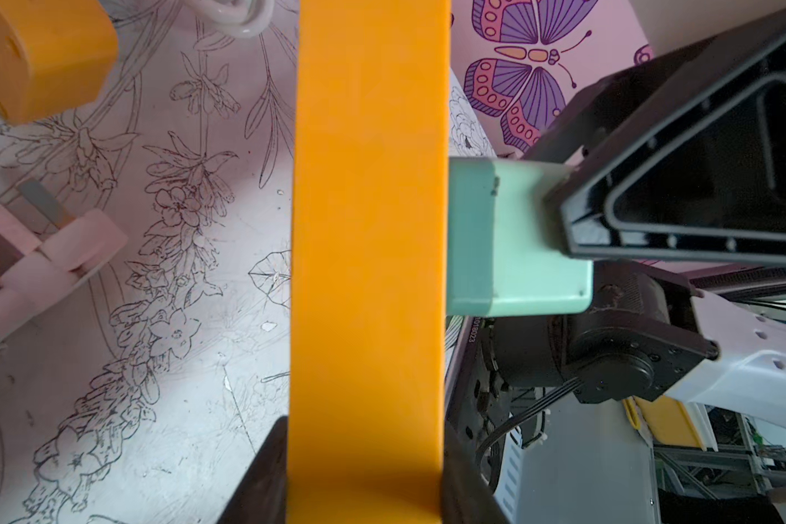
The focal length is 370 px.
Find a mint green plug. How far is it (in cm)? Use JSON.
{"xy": [512, 275], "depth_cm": 9.2}
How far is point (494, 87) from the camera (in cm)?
50.1
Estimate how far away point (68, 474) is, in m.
0.130
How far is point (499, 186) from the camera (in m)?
0.093
